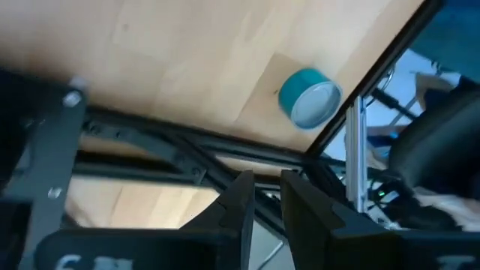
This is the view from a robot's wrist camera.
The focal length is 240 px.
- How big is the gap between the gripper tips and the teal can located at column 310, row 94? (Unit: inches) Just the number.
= 6.7
